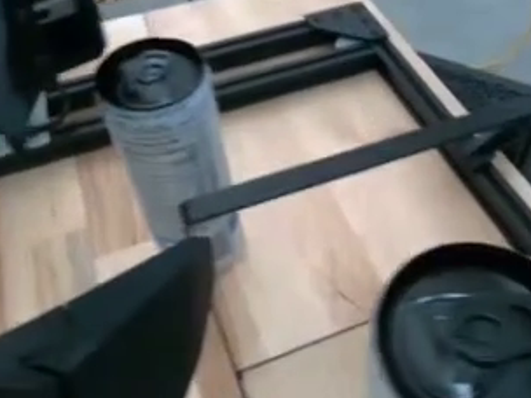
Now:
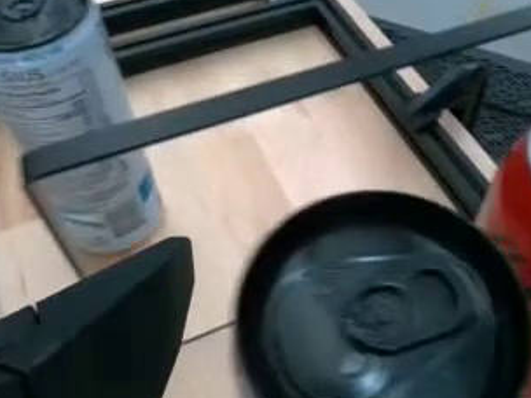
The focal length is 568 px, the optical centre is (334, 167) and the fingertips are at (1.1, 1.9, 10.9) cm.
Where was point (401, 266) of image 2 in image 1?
[495, 302]
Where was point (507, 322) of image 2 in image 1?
out of view
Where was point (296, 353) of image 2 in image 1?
[418, 361]
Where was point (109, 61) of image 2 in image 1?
[215, 116]
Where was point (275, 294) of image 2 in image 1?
[398, 317]
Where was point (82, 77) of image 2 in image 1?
[196, 130]
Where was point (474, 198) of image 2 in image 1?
[525, 233]
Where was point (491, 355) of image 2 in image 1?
out of view
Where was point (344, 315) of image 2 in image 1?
[454, 335]
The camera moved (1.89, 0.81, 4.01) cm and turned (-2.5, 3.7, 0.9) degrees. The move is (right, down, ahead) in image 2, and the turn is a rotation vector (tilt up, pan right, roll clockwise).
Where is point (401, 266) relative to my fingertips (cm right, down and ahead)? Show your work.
In image 1: (495, 302)
Lens distortion: small
Without the rotation = (495, 302) rotated by (2.5, -3.7, -0.9) degrees = (457, 272)
Shift in x = 457 - 401 = 56 px
Pixels from centre = 457 - 334 = 123 px
Depth = (focal length * move right - pixels from centre * move ahead) / shift = (568 * 1.89 - 123 * 4.01) / 56 = (1073.52 - 493.23) / 56 = 580.29 / 56 = 10.4 cm
Right of the camera = (x - centre x) * depth / focal length = (401 - 334) * 10.4 / 568 = 1.2 cm
Down from the camera = (y - centre y) * depth / focal length = (266 - 167) * 10.4 / 568 = 1.8 cm
Offset = (right, down, depth) - fingertips = (1.2, 1.8, 10.4) - (1.1, 1.9, 10.9) = (0.1, -0.1, -0.5) cm
Would the fingertips close on that exact spot? yes
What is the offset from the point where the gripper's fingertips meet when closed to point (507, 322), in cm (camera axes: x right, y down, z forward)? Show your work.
In image 1: out of view, so can't triangulate
Depth by eye ~ 10.6 cm
Right of the camera = (x - centre x) * depth / focal length = (507 - 334) * 10.6 / 568 = 3.2 cm
Down from the camera = (y - centre y) * depth / focal length = (322 - 167) * 10.6 / 568 = 2.9 cm
Offset = (right, down, depth) - fingertips = (3.2, 2.9, 10.6) - (1.1, 1.9, 10.9) = (2.1, 1.0, -0.3) cm
Would the fingertips close on that exact spot? maybe
